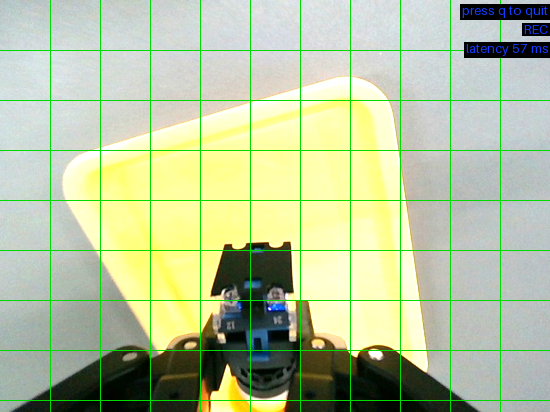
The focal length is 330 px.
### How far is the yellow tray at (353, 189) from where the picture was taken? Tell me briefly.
Roughly 29.4 centimetres from the viewpoint.

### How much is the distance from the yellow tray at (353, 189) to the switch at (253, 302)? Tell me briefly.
Approximately 19.8 centimetres.

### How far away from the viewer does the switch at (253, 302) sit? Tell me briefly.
Looks like 11.8 centimetres.

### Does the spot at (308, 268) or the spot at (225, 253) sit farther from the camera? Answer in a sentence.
The spot at (308, 268) is the more distant one.

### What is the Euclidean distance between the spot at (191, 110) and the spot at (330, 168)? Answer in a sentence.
I get 12.5 centimetres.

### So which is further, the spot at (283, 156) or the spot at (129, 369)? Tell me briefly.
The spot at (283, 156), I'd say.

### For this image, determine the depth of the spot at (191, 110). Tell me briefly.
Roughly 27.1 centimetres.

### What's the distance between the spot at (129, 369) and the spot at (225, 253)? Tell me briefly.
~5.7 centimetres

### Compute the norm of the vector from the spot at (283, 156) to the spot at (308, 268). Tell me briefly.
Straight line: 11.6 centimetres.

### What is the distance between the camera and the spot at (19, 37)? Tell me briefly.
Around 25.1 centimetres.

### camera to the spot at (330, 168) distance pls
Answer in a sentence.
I'd say 28.7 centimetres.

